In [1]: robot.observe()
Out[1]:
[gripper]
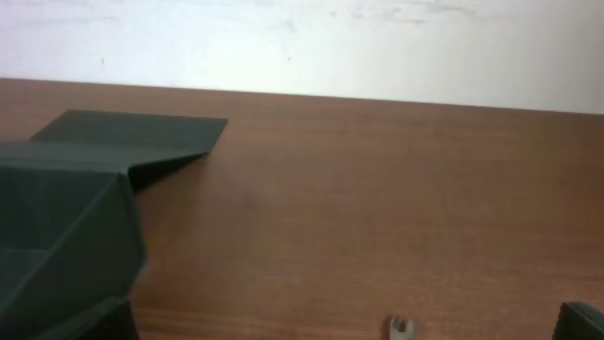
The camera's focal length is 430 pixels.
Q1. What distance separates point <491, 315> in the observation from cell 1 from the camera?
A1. The z-distance from the camera to point <491, 315> in the observation from cell 1 is 298 millimeters.

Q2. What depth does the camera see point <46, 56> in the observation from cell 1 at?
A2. The depth of point <46, 56> in the observation from cell 1 is 642 millimeters.

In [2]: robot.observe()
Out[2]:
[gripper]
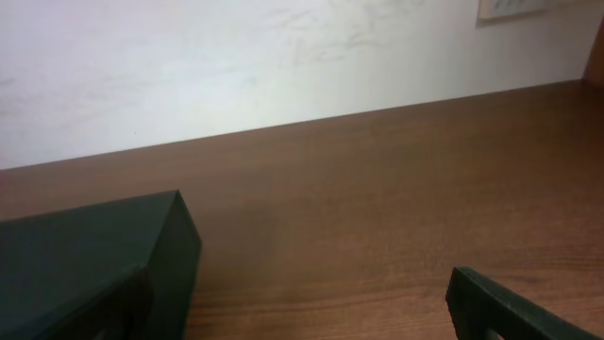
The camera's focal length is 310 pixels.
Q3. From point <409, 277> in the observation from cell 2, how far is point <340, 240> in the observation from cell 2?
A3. The segment joining point <409, 277> in the observation from cell 2 and point <340, 240> in the observation from cell 2 has a length of 82 millimeters.

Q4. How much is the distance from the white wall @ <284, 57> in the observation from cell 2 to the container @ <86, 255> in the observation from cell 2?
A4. The white wall @ <284, 57> in the observation from cell 2 and the container @ <86, 255> in the observation from cell 2 are 443 millimeters apart.

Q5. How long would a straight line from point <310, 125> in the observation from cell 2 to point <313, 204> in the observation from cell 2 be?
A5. The 3D distance between point <310, 125> in the observation from cell 2 and point <313, 204> in the observation from cell 2 comes to 250 millimeters.

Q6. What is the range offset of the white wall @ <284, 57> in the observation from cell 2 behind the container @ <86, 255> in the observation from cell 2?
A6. The camera's distance to the white wall @ <284, 57> in the observation from cell 2 is greater than its distance to the container @ <86, 255> in the observation from cell 2 by 311 millimeters.

